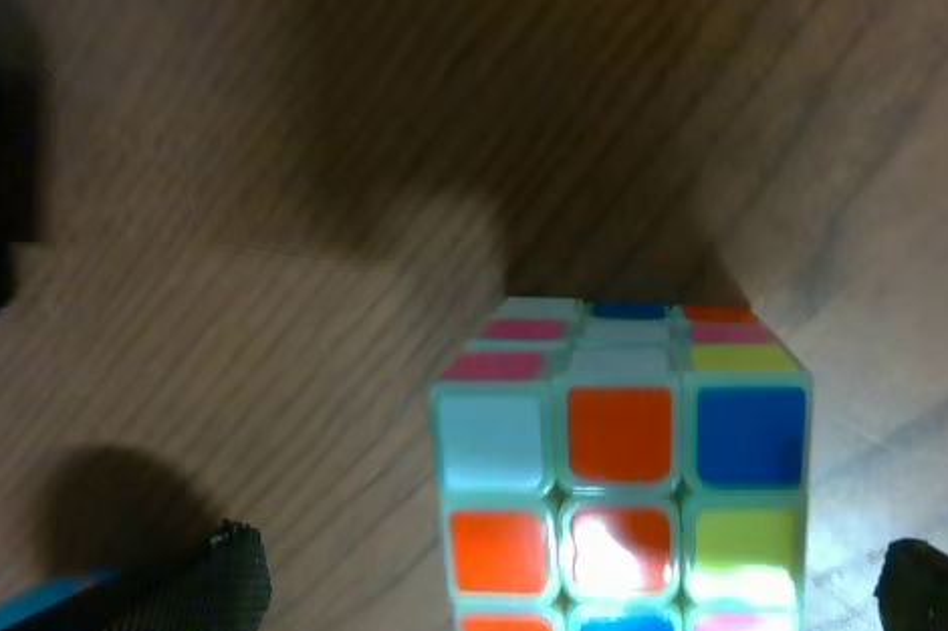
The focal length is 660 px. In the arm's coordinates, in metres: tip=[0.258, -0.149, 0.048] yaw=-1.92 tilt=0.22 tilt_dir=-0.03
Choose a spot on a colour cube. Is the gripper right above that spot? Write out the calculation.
Colour cube: at (620, 410)
Going straight down, the gripper lands at: (568, 565)
Error right in the picture ≈ 0.007 m
Error up in the picture ≈ 0.026 m
Picture right, in the arm's axes = (cos(yaw), sin(yaw)) = (cos(-1.92), sin(-1.92)) = (-0.342, -0.940)
Picture up, in the arm's axes = (-sin(yaw), cos(yaw)) = (0.940, -0.342)
Move = error right * picture right + error up * picture up = 0.007 * (-0.342, -0.940) + 0.026 * (0.940, -0.342) = (0.022, -0.015) m
Target = tip + move = (0.258, -0.149) + (0.022, -0.015) = (0.280, -0.164) m
Length of the move = sqrt(0.022^2 + (-0.015)^2) = 0.027 m
Lined up (within 0.02 m)? 0.027 >= 0.02, so no
